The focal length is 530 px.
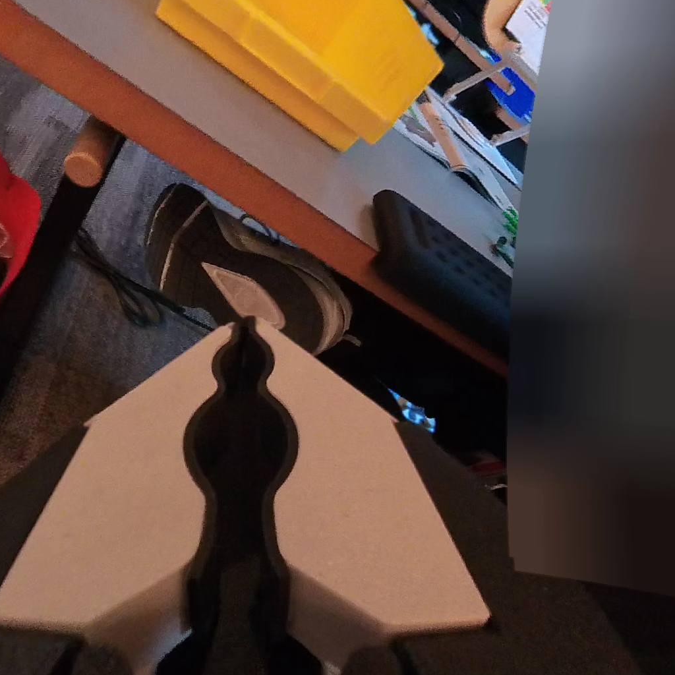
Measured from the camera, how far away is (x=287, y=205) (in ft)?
1.249

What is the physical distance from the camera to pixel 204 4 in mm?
382

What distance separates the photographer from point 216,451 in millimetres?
105

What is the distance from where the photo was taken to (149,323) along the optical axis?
118.1 cm

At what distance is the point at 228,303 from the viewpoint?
0.424 m

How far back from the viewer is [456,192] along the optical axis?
714 mm

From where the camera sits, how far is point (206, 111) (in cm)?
35.9

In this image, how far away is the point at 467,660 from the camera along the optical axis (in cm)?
6.1

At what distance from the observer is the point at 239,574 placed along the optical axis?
0.276 meters
